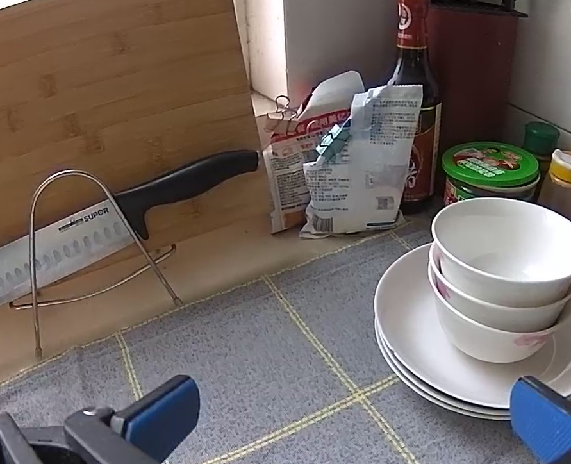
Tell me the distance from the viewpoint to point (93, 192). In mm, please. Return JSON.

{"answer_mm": 381}

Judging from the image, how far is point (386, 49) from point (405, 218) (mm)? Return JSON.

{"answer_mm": 204}

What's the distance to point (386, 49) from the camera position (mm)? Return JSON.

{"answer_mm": 528}

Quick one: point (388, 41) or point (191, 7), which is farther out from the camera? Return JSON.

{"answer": "point (388, 41)"}

